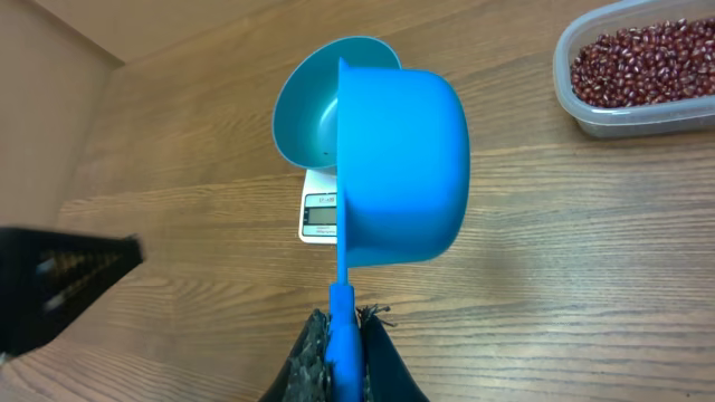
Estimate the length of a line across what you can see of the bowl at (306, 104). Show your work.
Actual size: about 16.7 cm
Edges: (286, 159), (368, 37)
Apparent size = sqrt((368 - 286)^2 + (159 - 37)^2) = 147 px
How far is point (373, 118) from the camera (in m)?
0.109
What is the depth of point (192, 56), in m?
0.786
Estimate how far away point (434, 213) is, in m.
0.109
